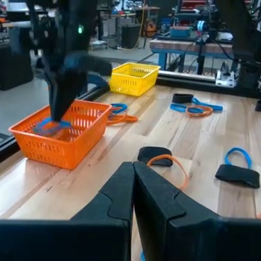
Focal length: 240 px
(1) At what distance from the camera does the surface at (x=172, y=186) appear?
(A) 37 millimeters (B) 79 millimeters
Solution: (B)
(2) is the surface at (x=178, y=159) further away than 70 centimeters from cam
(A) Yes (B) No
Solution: (B)
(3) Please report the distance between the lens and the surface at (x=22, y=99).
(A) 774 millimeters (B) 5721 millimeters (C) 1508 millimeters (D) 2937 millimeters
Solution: (D)
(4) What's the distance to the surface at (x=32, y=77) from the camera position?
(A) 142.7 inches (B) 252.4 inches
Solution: (A)
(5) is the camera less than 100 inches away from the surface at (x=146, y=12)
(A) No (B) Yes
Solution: (A)
